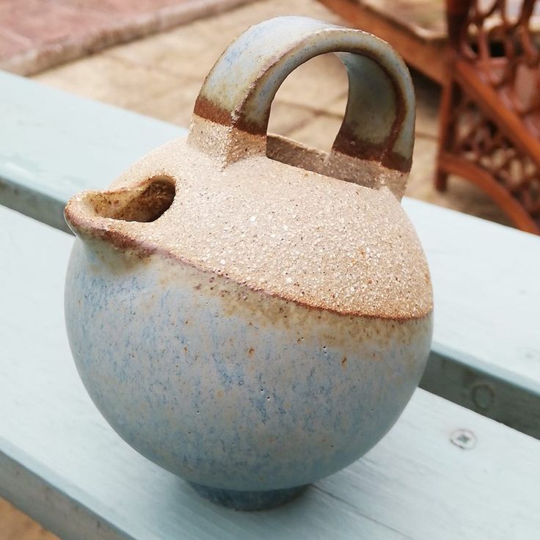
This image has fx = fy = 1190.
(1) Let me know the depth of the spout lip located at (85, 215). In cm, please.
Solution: ~37.5 centimeters
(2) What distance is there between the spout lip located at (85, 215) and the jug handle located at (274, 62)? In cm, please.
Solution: ~7.7 centimeters
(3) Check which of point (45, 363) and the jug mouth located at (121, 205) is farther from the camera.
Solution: point (45, 363)
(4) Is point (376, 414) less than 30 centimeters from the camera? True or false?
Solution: false
